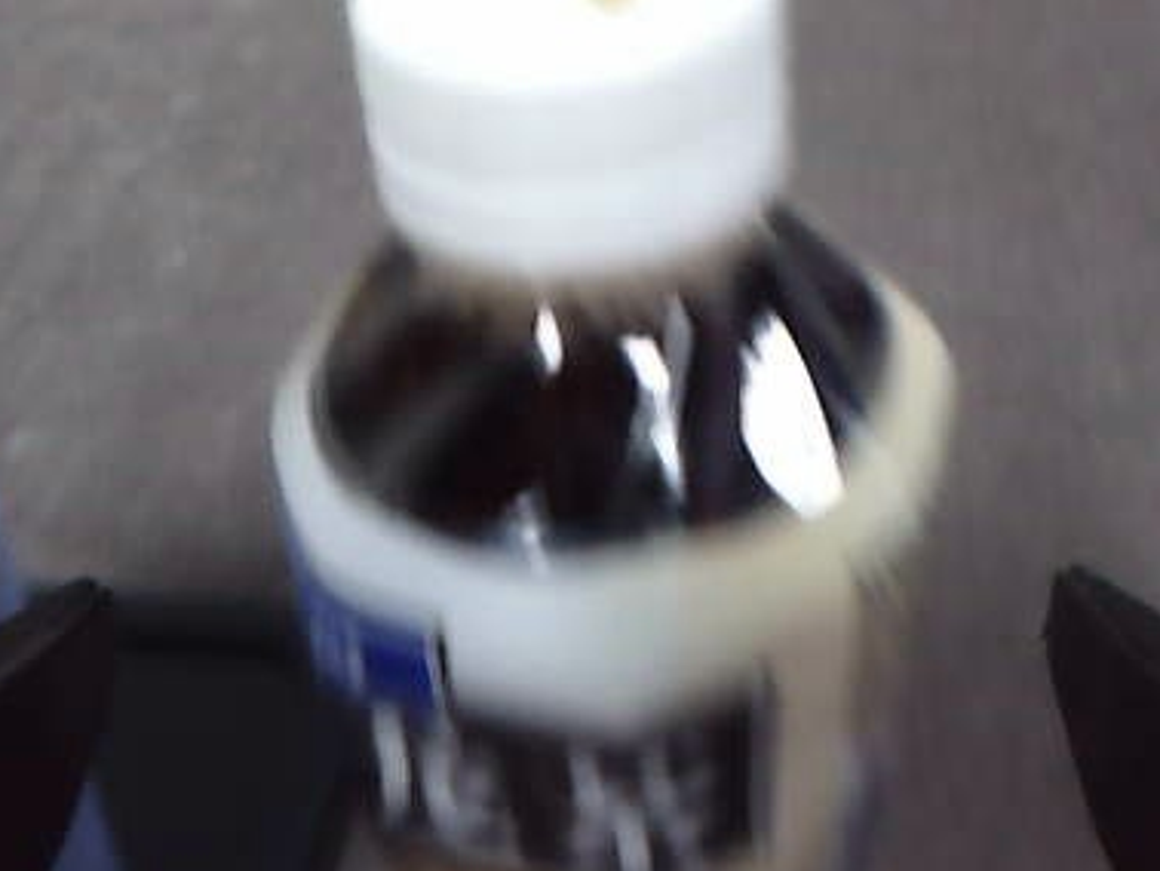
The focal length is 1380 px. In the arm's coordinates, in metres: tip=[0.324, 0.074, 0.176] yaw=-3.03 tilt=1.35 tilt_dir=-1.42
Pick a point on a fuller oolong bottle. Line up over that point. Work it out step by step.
Fuller oolong bottle: at (612, 430)
Where the gripper would land: (591, 618)
Offset right in the picture ≈ 0.004 m
Offset up in the picture ≈ -0.006 m (measured in the arm's xy plane; from this camera angle, the point appears above the landing spot)
Picture right, in the arm's axes = (cos(yaw), sin(yaw)) = (cos(-3.03), sin(-3.03)) = (-0.994, -0.111)
Picture up, in the arm's axes = (-sin(yaw), cos(yaw)) = (0.111, -0.994)
Move = offset right × picture right + offset up × picture up = 0.004 × (-0.994, -0.111) + (-0.006) × (0.111, -0.994) = (-0.005, 0.006) m
New position = tip + move = (0.324, 0.074) + (-0.005, 0.006) = (0.319, 0.080) m
Length of the move = √((-0.005)² + 0.006²) = 0.008 m
Lined up before the move (within 0.02 m)? 0.008 < 0.02, so yes
